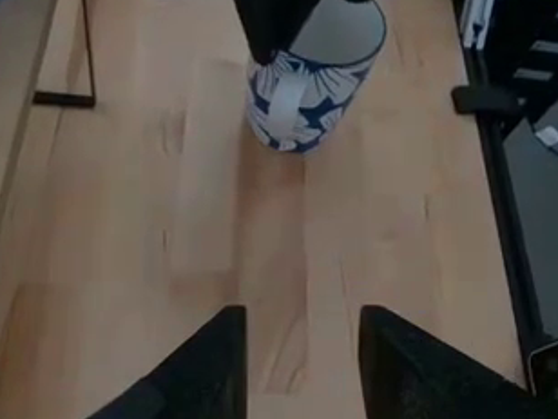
blue-patterned white mug in frame: True
the spot at 542,82 depth value: 73.0 cm
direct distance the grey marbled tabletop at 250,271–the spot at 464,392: Grey marbled tabletop not visible
spatial distance the spot at 73,46 to the spot at 227,13: 13.7 cm
